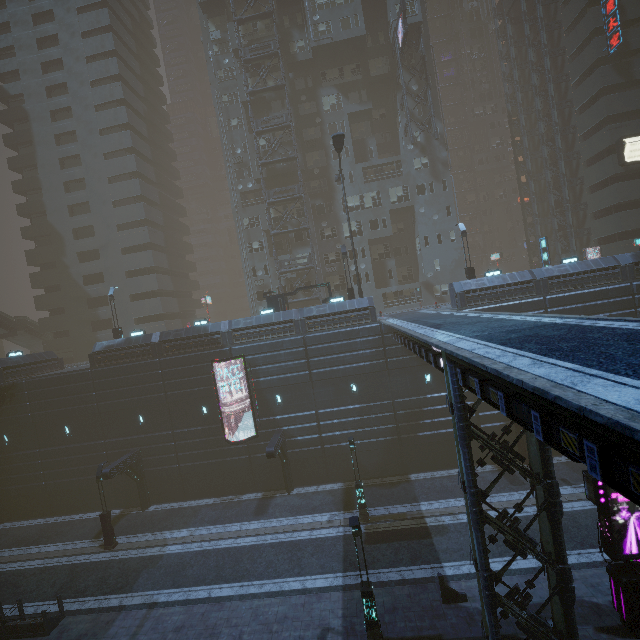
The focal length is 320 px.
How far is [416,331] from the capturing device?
1398 cm

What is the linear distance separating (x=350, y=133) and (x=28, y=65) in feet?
137

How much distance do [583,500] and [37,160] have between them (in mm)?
64246

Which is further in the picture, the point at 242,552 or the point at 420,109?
the point at 420,109

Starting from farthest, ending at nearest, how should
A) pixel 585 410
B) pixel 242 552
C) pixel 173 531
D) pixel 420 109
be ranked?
pixel 420 109 → pixel 173 531 → pixel 242 552 → pixel 585 410

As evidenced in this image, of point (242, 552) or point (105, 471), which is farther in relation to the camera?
point (105, 471)

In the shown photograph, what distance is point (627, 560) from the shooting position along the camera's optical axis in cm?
1163

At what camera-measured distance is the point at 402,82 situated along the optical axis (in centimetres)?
3472

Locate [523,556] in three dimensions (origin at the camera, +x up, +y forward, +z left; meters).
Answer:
(-8.16, 11.05, -7.03)

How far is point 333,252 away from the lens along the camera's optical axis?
127 ft

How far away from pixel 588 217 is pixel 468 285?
25.9m

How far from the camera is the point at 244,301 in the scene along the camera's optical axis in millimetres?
72812

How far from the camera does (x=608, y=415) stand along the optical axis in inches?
130

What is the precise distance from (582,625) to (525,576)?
2.50 metres

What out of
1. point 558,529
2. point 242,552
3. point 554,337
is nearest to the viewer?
point 554,337

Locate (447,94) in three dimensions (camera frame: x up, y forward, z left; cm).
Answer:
(4173, 5922, -2359)

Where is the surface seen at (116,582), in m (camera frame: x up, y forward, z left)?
(-15.30, 18.66, 11.86)

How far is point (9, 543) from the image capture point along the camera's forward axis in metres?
24.5

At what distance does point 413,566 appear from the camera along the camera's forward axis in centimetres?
1634

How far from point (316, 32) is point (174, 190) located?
28.4 meters

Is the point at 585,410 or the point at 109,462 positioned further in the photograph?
the point at 109,462

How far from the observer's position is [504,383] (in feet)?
22.1

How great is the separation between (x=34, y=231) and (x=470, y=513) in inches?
2163
